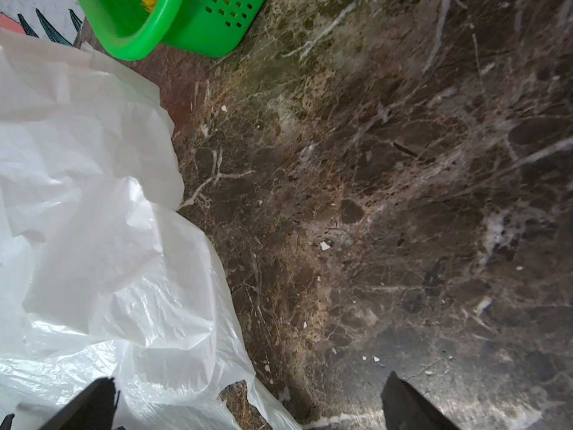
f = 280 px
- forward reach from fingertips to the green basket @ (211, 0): 187 mm
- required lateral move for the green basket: left
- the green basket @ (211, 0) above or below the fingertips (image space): above
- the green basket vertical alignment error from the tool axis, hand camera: up 133 mm
